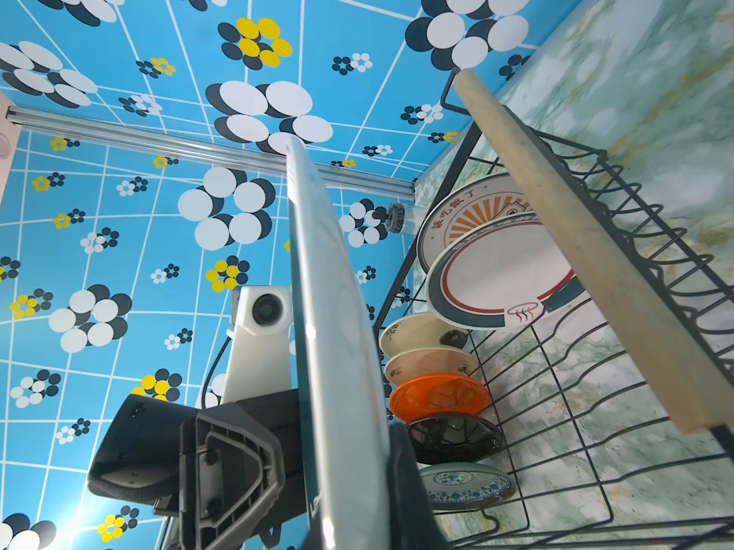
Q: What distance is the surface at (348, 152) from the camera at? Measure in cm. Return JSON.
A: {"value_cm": 76.9}
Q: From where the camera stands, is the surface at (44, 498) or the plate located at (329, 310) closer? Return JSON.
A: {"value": "plate located at (329, 310)"}
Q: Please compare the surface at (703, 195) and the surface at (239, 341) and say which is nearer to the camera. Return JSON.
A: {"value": "surface at (239, 341)"}
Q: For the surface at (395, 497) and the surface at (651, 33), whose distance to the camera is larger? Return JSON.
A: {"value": "surface at (651, 33)"}
